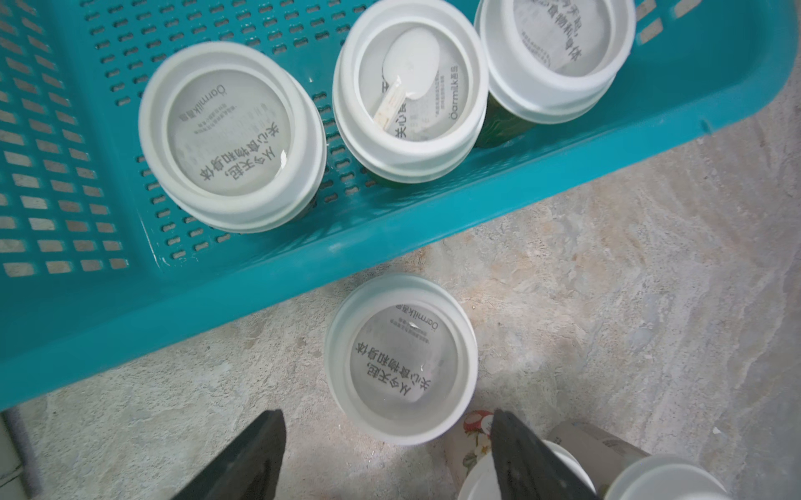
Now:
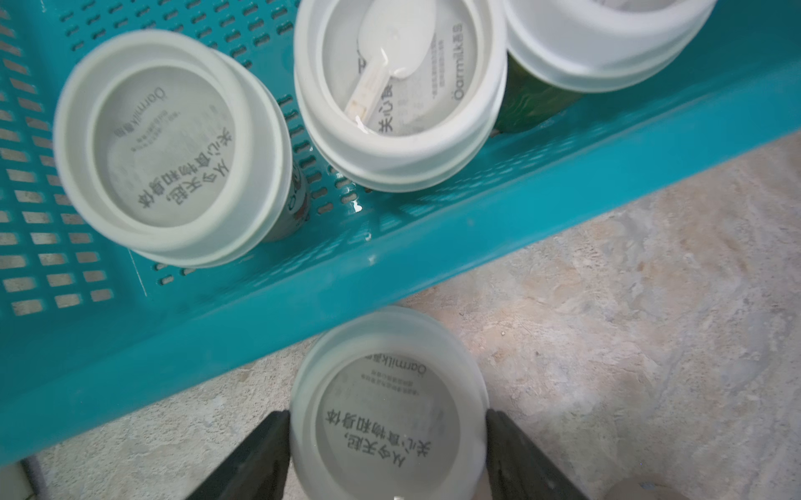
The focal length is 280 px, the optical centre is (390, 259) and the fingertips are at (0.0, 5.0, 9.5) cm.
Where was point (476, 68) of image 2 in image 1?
[467, 98]
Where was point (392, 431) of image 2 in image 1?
[404, 366]
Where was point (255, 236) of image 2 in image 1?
[295, 207]
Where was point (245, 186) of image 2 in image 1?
[296, 167]
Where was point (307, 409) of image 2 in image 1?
[347, 341]
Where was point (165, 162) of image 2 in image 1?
[222, 144]
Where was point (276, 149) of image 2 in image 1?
[318, 142]
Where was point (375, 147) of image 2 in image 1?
[396, 146]
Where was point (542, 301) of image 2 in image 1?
[503, 282]
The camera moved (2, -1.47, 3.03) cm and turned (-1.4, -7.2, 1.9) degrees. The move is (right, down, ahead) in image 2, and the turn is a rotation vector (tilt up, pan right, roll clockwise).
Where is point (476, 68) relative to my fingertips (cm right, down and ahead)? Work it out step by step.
Match in image 1: (467, 98)
Lens distortion: small
With the camera's turn undone = (467, 98) rotated by (1.4, 7.2, -1.9) degrees = (502, 78)
Shift in x = 502 - 476 = 26 px
Pixels from centre = 502 - 390 = 112 px
Depth = (focal length * move right - pixels from centre * move ahead) / shift = (280 * 2 - 112 * 3.03) / 26 = (560 - 339.36) / 26 = 220.64 / 26 = 8.5 cm
Right of the camera: about 2.6 cm
Down from the camera: about -5.4 cm
From the fingertips = (right, down, depth) - fingertips = (2.6, -5.4, 8.5) - (0.0, 5.0, 9.5) = (2.6, -10.4, -1.0) cm
Is that point where the fingertips would close? no
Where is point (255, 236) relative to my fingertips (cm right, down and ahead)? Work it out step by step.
Match in image 1: (295, 207)
Lens distortion: small
With the camera's turn undone = (295, 207) rotated by (1.4, 7.2, -1.9) degrees = (331, 204)
Shift in x = 331 - 255 = 76 px
Pixels from centre = 331 - 390 = -59 px
Depth = (focal length * move right - pixels from centre * move ahead) / shift = (280 * 2 - (-59) * 3.03) / 76 = (560 - (-178.77)) / 76 = 738.77 / 76 = 9.7 cm
Right of the camera = (x - centre x) * depth / focal length = (255 - 390) * 9.7 / 280 = -4.7 cm
Down from the camera = (y - centre y) * depth / focal length = (236 - 259) * 9.7 / 280 = -0.8 cm
From the fingertips = (right, down, depth) - fingertips = (-4.7, -0.8, 9.7) - (0.0, 5.0, 9.5) = (-4.7, -5.8, 0.2) cm
Is that point where the fingertips would close? no
